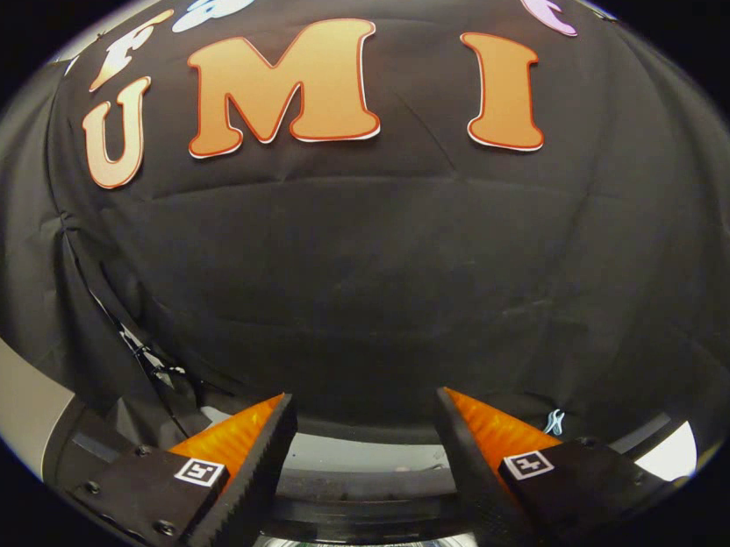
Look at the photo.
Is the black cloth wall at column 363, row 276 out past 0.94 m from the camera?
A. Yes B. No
B.
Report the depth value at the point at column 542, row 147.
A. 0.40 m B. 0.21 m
A.
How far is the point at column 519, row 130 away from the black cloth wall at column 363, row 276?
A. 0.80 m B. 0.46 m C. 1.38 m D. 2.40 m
B.
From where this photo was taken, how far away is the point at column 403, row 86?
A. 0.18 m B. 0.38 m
B.
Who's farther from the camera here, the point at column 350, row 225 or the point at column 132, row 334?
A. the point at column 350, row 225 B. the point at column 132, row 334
B.
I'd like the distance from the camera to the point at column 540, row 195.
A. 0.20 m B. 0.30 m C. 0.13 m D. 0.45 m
D.
